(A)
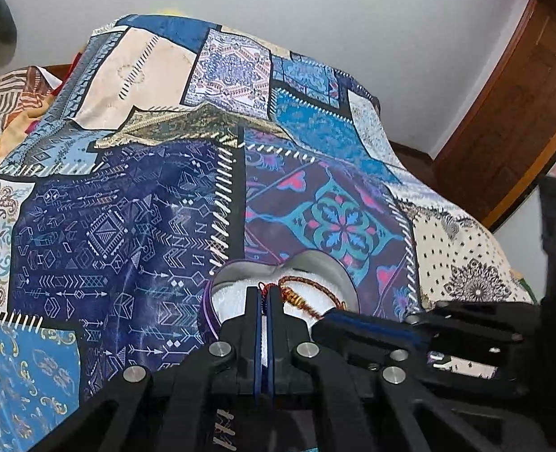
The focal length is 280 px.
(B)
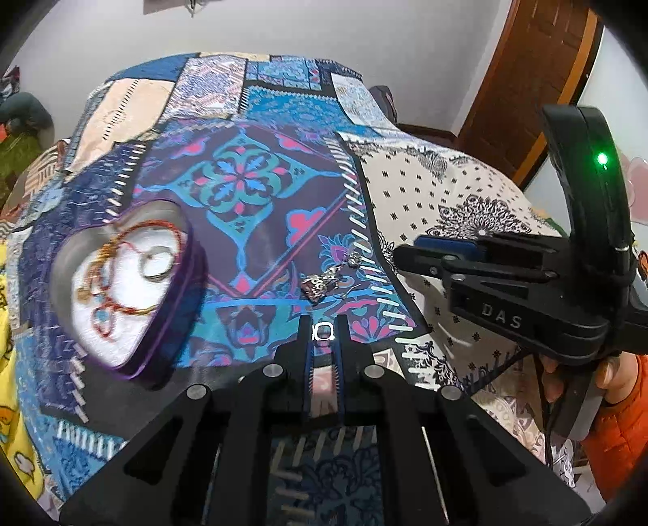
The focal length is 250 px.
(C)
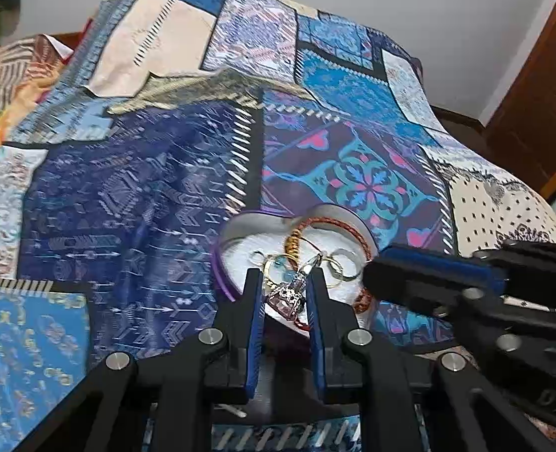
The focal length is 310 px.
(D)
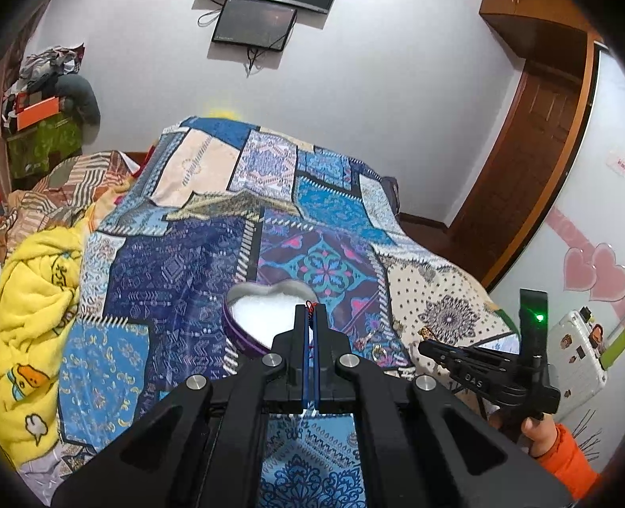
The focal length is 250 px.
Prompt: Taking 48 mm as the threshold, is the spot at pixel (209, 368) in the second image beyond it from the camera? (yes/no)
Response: yes

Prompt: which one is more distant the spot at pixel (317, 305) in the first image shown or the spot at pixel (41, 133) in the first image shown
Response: spot at pixel (41, 133) in the first image shown

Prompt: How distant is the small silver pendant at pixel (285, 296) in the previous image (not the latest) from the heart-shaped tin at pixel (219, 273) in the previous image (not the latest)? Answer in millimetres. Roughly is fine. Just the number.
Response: 35

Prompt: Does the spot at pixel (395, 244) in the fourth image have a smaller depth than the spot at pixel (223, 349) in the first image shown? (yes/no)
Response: no

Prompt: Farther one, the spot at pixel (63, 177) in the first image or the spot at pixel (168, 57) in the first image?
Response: spot at pixel (168, 57) in the first image

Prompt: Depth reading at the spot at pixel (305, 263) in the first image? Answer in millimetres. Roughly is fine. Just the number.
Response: 182

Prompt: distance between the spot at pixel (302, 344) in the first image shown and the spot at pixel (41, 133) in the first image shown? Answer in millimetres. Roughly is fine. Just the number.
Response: 365

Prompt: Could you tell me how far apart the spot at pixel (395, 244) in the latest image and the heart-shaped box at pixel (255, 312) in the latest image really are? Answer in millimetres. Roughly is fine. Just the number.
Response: 449

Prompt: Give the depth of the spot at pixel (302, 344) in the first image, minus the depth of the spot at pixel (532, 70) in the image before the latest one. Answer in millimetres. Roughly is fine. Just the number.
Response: -1200

